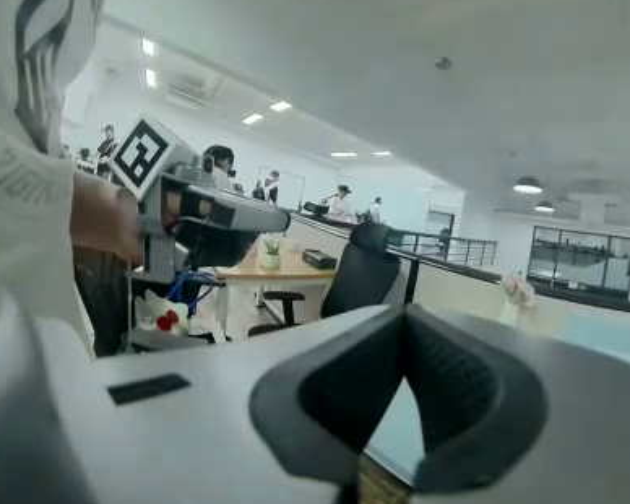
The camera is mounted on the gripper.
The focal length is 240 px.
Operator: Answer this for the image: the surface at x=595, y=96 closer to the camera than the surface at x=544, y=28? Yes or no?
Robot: No.
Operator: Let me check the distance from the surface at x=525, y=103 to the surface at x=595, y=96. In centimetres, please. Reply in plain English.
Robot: Straight-line distance, the surface at x=525, y=103 to the surface at x=595, y=96: 109 cm.
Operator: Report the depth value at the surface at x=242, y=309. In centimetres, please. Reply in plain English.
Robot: From the lens, the surface at x=242, y=309 is about 271 cm away.
